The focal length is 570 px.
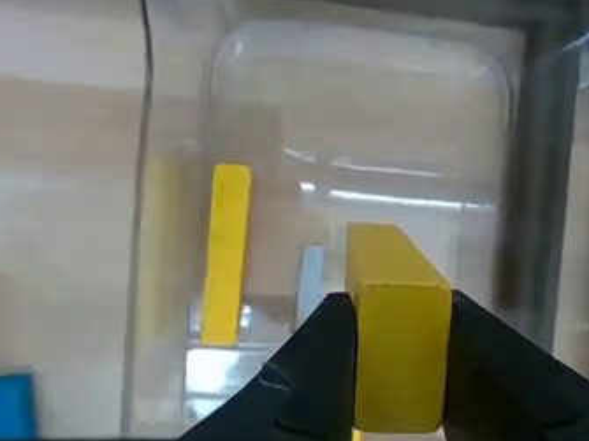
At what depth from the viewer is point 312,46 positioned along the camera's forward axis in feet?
0.89

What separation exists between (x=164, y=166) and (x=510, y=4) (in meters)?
0.18

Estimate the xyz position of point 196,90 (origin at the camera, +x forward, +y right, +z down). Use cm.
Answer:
(26.8, -4.4, -6.0)

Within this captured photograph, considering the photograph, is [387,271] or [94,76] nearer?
[387,271]

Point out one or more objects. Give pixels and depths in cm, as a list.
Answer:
- yellow block (398, 325): 8.8 cm

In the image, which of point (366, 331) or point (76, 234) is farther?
point (76, 234)

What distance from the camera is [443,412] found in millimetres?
90

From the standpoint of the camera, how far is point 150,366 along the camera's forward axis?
0.888 feet

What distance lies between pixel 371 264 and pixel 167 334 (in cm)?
18.6

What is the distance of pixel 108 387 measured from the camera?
0.887 feet

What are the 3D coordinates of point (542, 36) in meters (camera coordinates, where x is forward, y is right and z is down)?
(0.260, 0.118, -0.088)

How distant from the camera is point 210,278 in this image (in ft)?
0.80

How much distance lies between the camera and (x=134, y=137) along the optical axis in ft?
0.88

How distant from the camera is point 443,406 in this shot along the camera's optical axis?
0.296ft

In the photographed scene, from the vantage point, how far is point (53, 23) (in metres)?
0.27

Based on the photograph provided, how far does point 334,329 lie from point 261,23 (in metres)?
0.21

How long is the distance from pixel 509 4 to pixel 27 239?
0.807 feet

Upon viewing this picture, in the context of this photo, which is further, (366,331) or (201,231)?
(201,231)
